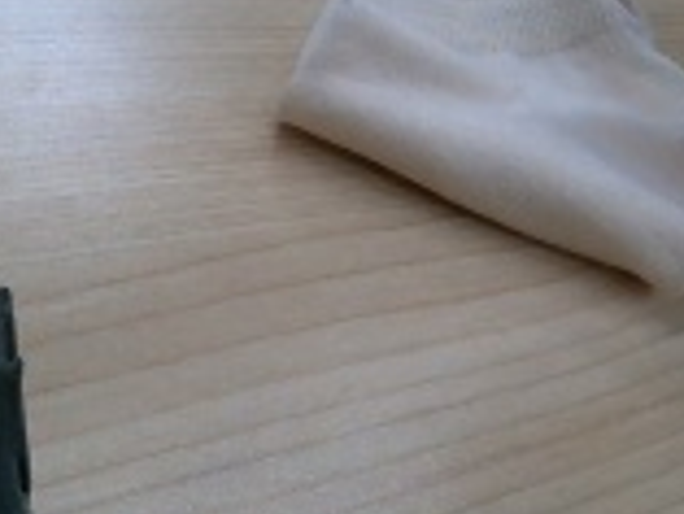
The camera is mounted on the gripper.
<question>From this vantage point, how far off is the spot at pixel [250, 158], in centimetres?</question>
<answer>17.6 centimetres</answer>
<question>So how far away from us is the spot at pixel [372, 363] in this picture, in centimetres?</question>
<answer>15.0 centimetres</answer>
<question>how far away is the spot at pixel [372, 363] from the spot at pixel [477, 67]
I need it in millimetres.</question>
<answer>66 millimetres</answer>
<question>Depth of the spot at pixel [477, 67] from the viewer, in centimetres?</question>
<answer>18.4 centimetres</answer>
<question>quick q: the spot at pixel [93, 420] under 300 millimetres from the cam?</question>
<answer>yes</answer>
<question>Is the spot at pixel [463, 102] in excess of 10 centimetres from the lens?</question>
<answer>yes</answer>
